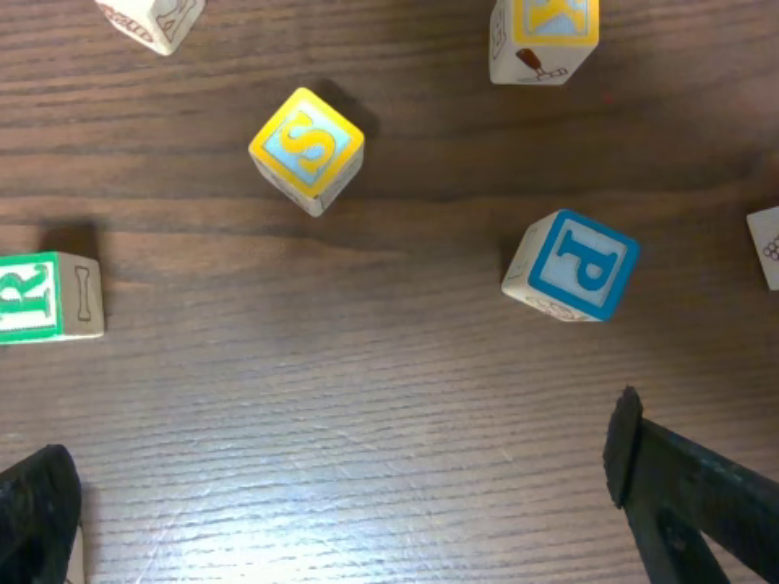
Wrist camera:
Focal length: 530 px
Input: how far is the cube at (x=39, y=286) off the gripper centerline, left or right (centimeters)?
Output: It comes to 10.1 cm to the left.
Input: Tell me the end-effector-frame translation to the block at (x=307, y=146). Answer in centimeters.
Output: It's 0.9 cm to the left, 4.1 cm up and 11.3 cm forward.
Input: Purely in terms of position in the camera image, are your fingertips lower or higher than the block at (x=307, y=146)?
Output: In the camera image, the fingertips appear lower than the block at (x=307, y=146).
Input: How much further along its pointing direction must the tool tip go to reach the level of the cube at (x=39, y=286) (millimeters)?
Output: Looks like 91 mm.
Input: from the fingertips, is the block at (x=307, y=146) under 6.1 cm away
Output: no
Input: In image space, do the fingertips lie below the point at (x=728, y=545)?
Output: No.
